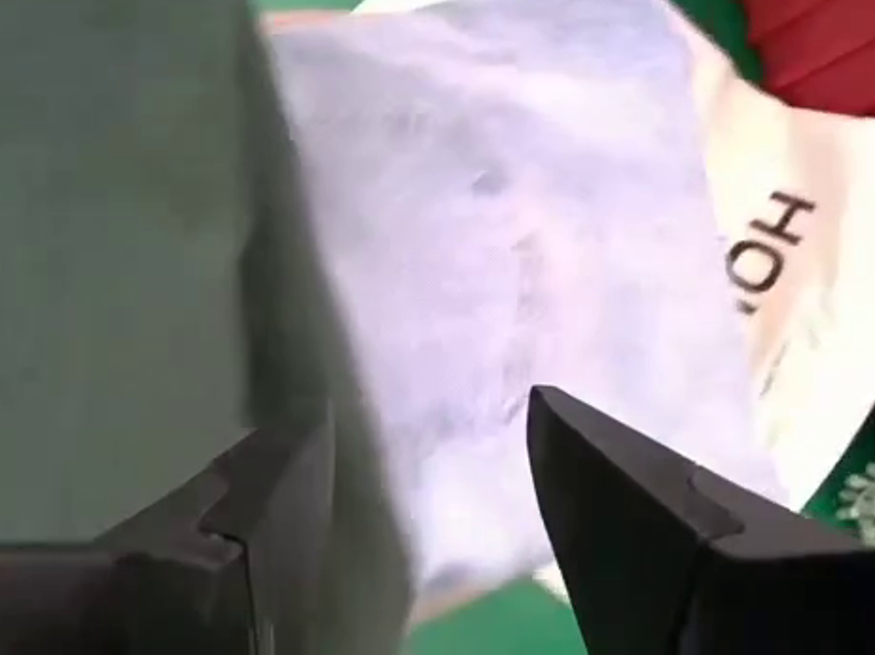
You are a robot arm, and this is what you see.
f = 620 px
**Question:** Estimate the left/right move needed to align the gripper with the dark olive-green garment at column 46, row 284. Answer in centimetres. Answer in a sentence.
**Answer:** Seen from the wrist camera, the dark olive-green garment at column 46, row 284 is offset from the fingertips by 13.5 cm left.

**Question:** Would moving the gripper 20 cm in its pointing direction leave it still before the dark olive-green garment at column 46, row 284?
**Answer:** No

